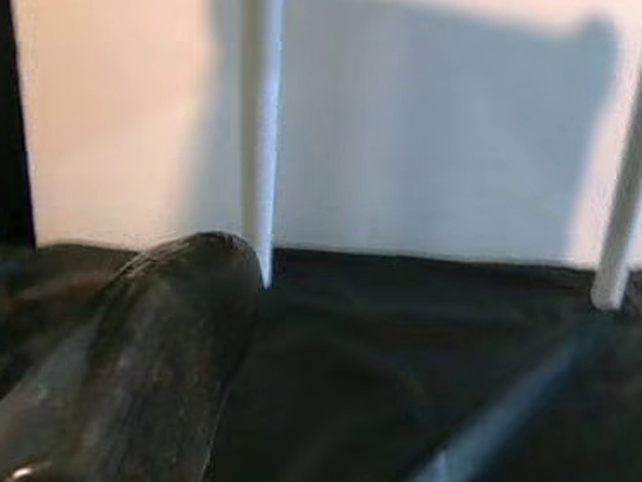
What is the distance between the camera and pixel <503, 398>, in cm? 52.2
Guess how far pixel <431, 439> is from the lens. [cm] 46.2
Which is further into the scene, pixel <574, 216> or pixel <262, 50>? pixel <574, 216>
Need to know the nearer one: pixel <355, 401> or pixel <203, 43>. pixel <355, 401>
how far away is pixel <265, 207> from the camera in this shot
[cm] 57.5
